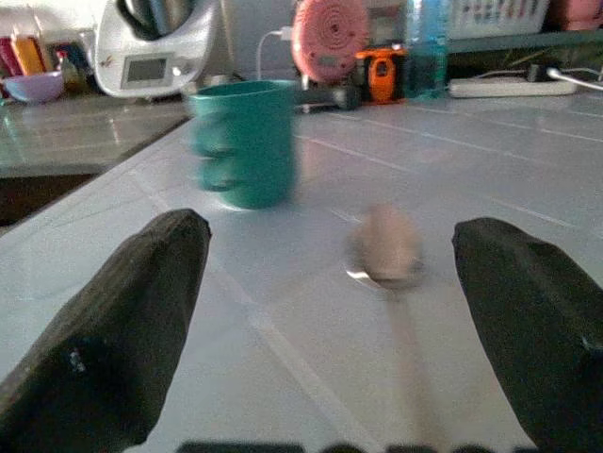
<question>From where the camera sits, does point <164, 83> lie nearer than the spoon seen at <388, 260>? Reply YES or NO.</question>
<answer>NO</answer>
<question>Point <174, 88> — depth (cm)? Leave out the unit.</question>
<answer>78.8</answer>
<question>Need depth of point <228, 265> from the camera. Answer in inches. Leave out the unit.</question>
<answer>9.0</answer>
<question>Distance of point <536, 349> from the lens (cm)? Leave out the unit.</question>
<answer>6.8</answer>
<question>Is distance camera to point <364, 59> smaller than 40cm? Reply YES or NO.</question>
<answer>NO</answer>
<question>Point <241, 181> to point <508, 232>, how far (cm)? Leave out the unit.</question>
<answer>22.2</answer>
